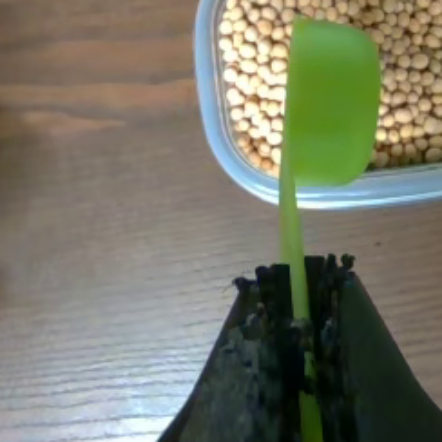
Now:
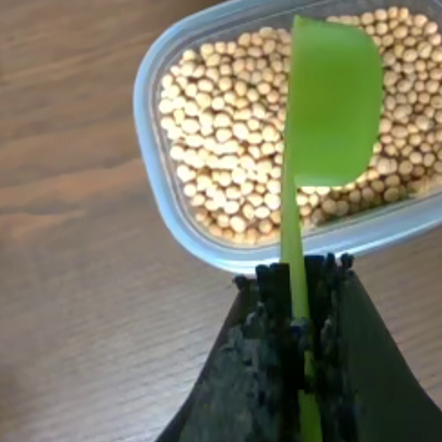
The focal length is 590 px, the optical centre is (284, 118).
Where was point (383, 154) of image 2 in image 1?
[431, 114]
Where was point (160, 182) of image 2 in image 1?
[209, 101]
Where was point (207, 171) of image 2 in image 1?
[256, 99]
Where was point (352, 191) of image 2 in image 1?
[395, 144]
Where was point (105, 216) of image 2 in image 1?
[143, 130]
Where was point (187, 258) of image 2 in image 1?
[220, 182]
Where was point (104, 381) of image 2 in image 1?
[118, 287]
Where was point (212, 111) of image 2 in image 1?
[271, 40]
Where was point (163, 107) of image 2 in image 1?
[224, 28]
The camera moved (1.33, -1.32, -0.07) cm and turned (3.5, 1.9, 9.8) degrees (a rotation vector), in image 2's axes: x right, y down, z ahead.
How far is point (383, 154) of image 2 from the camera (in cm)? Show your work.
Match in image 1: (431, 114)
Lens distortion: small
With the camera's turn undone = (431, 114) rotated by (-3.5, -1.9, -9.8) degrees = (411, 127)
Parallax in x = 411 - 383 = 28 px
Pixels from centre = 411 - 284 = 127 px
Depth = (focal length × move right - pixels from centre × move ahead) / parallax = (590 × 1.33 - 127 × (-0.07)) / 28 = (784.7 - (-8.89)) / 28 = 793.59 / 28 = 28.3 cm
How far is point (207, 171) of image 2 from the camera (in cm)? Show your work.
Match in image 1: (256, 99)
Lens distortion: small
With the camera's turn undone = (256, 99) rotated by (-3.5, -1.9, -9.8) degrees = (237, 142)
Parallax in x = 237 - 207 = 30 px
Pixels from centre = 237 - 284 = -47 px
Depth = (focal length × move right - pixels from centre × move ahead) / parallax = (590 × 1.33 - (-47) × (-0.07)) / 30 = (784.7 - 3.29) / 30 = 781.41 / 30 = 26.0 cm
